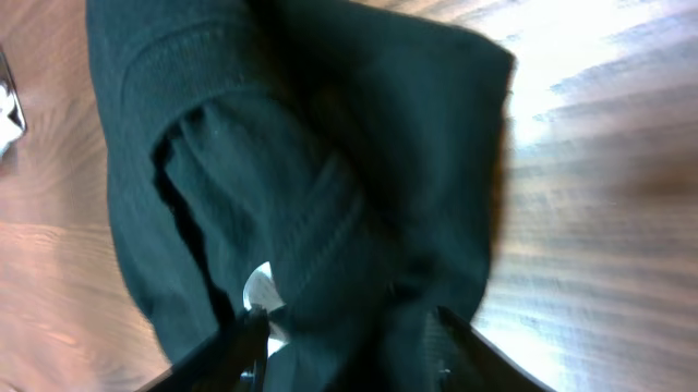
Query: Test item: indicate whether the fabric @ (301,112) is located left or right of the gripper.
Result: left
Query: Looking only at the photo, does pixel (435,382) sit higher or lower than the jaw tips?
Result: lower
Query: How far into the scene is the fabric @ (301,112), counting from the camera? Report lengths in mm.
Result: 128
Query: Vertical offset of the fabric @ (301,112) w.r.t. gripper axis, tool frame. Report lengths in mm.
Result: up by 45
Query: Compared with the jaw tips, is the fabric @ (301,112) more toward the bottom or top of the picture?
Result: top
